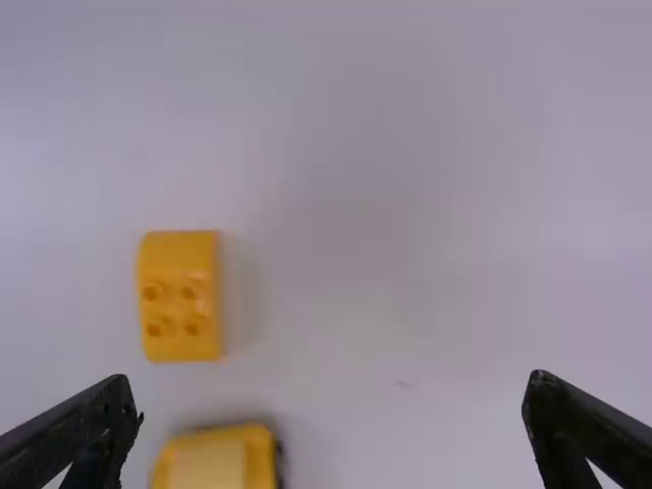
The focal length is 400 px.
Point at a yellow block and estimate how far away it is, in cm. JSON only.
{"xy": [234, 457], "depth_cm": 17.3}
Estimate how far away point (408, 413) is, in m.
0.210
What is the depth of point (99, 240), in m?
0.185
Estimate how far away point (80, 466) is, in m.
0.081
